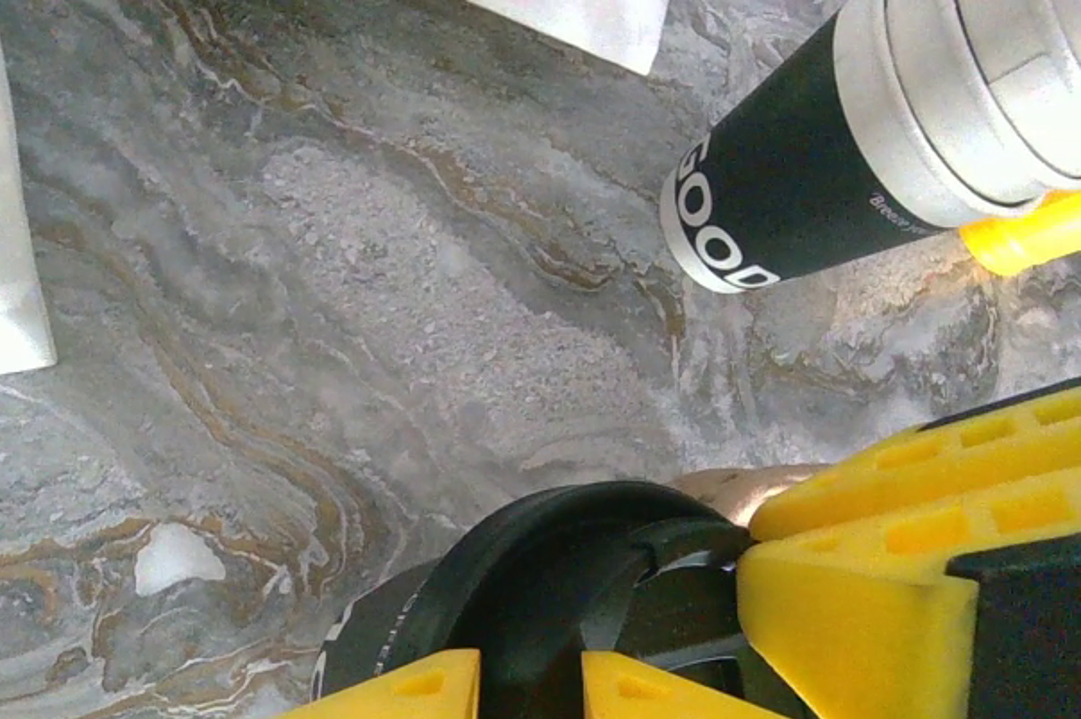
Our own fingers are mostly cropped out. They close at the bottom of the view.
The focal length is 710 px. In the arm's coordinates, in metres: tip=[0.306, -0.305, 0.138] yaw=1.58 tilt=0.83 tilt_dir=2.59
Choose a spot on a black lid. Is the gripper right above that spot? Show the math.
Black lid: pixel (553, 573)
Going straight down, the gripper lands at: (526, 694)
Error right in the image: about 0.005 m
Error up in the image: about 0.016 m
Image right, in the arm's axes = (cos(yaw), sin(yaw)) = (cos(1.58), sin(1.58)) = (-0.009, 1.000)
Image up, in the arm's axes = (-sin(yaw), cos(yaw)) = (-1.000, -0.009)
Move = error right * image right + error up * image up = 0.005 * (-0.009, 1.000) + 0.016 * (-1.000, -0.009) = (-0.016, 0.005) m
Target = tip + move = (0.306, -0.305) + (-0.016, 0.005) = (0.290, -0.300) m
Length of the move = sqrt((-0.016)^2 + 0.005^2) = 0.017 m
Lined up (within 0.02 m)? 0.017 < 0.02, so yes
